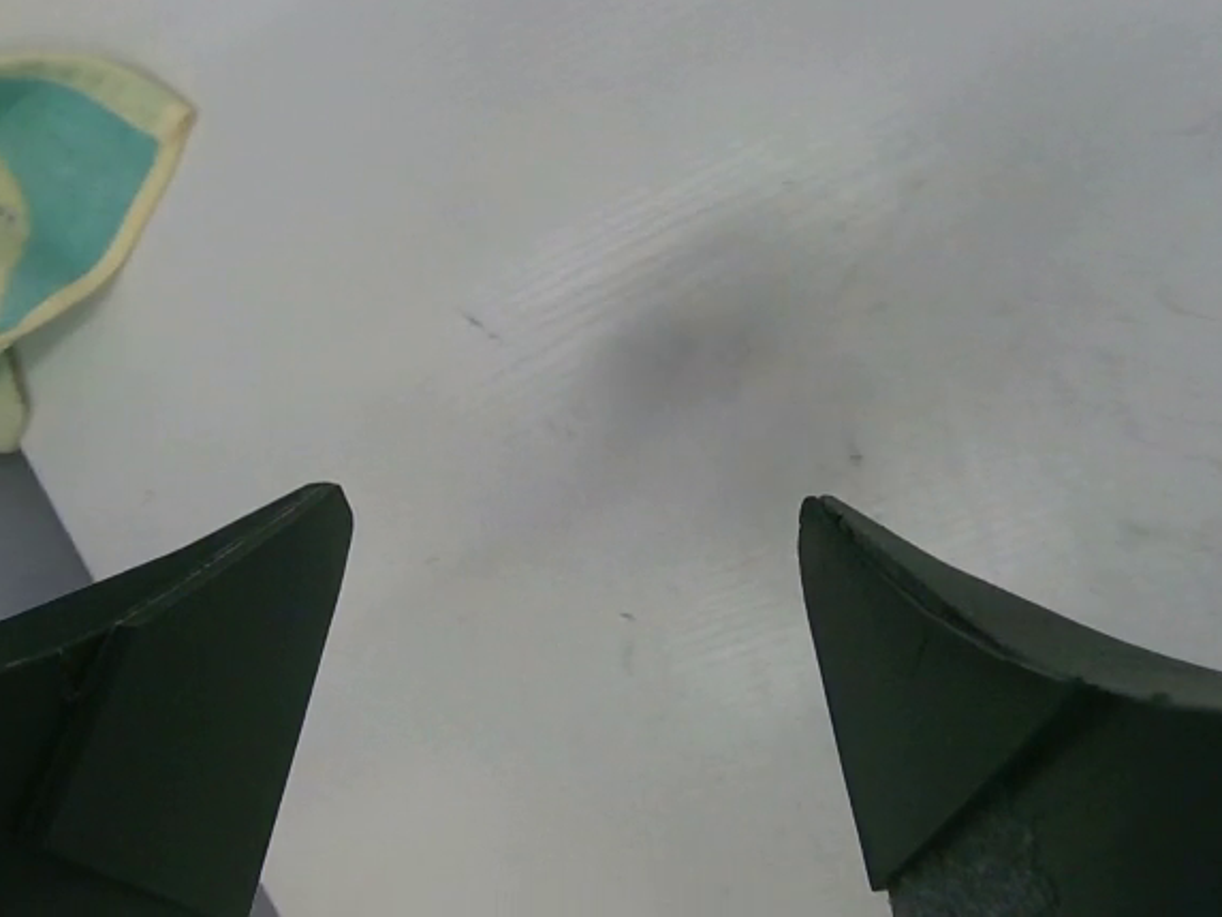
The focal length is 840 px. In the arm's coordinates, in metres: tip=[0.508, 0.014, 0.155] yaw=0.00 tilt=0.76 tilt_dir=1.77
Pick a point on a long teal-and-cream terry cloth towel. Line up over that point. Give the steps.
Long teal-and-cream terry cloth towel: pixel (50, 152)
Going straight down, the gripper lands at: (663, 408)
Offset right in the picture ≈ -0.226 m
Offset up in the picture ≈ 0.088 m
Picture right, in the arm's axes = (cos(yaw), sin(yaw)) = (cos(0.00), sin(0.00)) = (1.000, 0.000)
Picture up, in the arm's axes = (-sin(yaw), cos(yaw)) = (0.000, 1.000)
Move = offset right · picture right + offset up · picture up = -0.226 · (1.000, 0.000) + 0.088 · (0.000, 1.000) = (-0.226, 0.088) m
New position = tip + move = (0.508, 0.014) + (-0.226, 0.088) = (0.282, 0.102) m
Length of the move = √((-0.226)² + 0.088²) = 0.243 m
Lined up before moving (within 0.02 m)? 0.243 ≥ 0.02, so no
